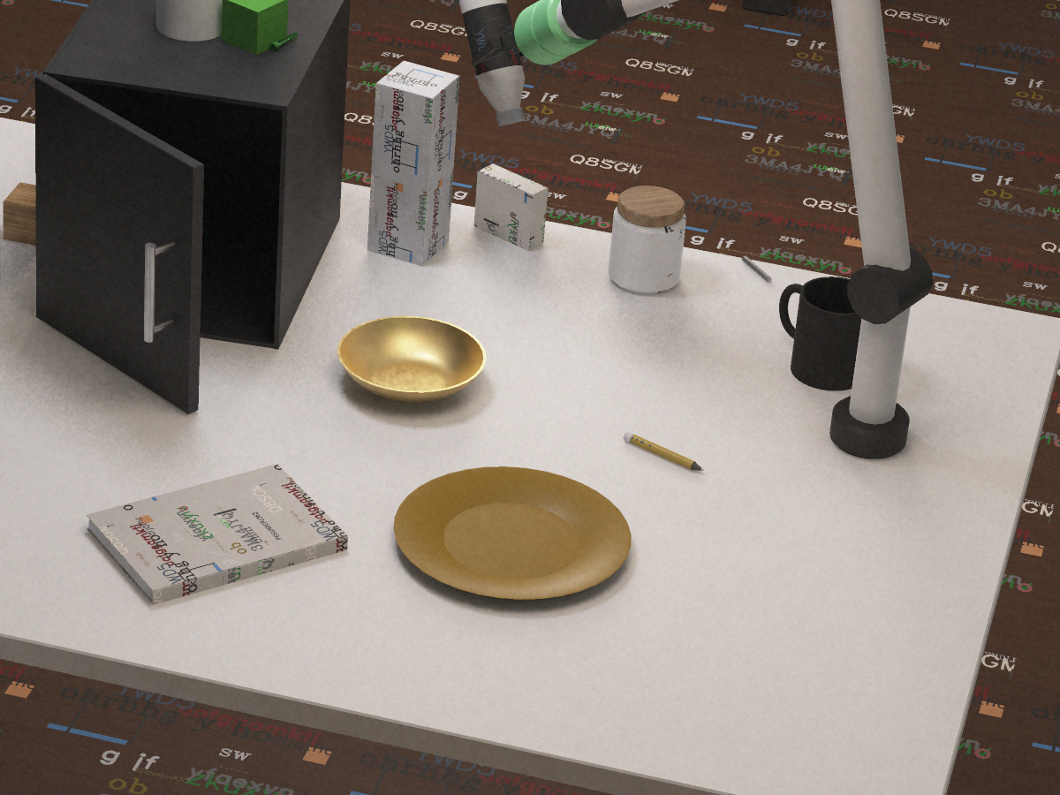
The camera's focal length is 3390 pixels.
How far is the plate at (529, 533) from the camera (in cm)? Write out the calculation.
True size: about 23.5 cm
Opposite edges: (394, 524), (629, 541)
Size in the image = sqrt((629 - 394)^2 + (541 - 524)^2) = 236 px
Depth = focal length * true size / size in the image = 3390 * 23.5 / 236 = 337.6 cm
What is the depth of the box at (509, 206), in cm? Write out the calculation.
True size: about 9.0 cm
Opposite edges: (476, 191), (544, 222)
Size in the image = sqrt((544 - 476)^2 + (222 - 191)^2) = 75 px
Depth = focal length * true size / size in the image = 3390 * 9.0 / 75 = 406.8 cm
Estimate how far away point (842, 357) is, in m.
3.66
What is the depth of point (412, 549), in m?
3.34
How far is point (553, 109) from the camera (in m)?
5.85
